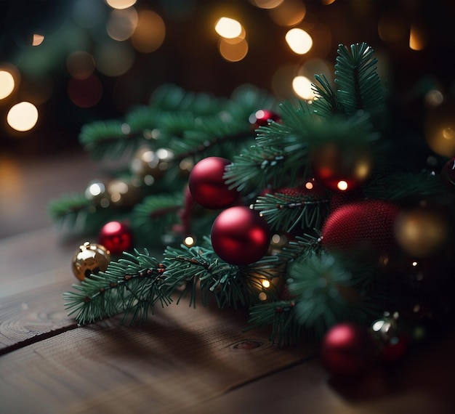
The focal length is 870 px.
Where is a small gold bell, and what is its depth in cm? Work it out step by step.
Position in the image: (90, 260)
Edge pixels: (73, 272), (106, 248)
Size in pixels = √((106 − 73)² + (272 − 248)²) = 41 px
Real size ≈ 3.6 cm
Distance = focal length × real size / size in pixels = 870 × 3.6 / 41 = 76.4 cm
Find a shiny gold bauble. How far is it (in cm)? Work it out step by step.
Position in the image: (421, 232)
Edge pixels: (395, 232), (448, 232)
Size in pixels = 448 − 395 = 53 px
Real size ≈ 4.0 cm
Distance = focal length × real size / size in pixels = 870 × 4.0 / 53 = 65.7 cm
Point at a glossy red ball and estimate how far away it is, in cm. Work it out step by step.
Position in the image: (240, 235)
Edge pixels: (215, 219), (266, 253)
Size in pixels = √((266 − 215)² + (253 − 219)²) = 61 px
Real size ≈ 4.8 cm
Distance = focal length × real size / size in pixels = 870 × 4.8 / 61 = 68.5 cm
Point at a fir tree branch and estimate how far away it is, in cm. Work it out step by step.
Position in the image: (120, 290)
Edge pixels: (66, 309), (163, 276)
Size in pixels = √((163 − 66)² + (309 − 276)²) = 102 px
Real size ≈ 8.4 cm
Distance = focal length × real size / size in pixels = 870 × 8.4 / 102 = 71.6 cm
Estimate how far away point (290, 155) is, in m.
0.674
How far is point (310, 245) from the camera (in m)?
0.690
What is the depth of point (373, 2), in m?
0.951
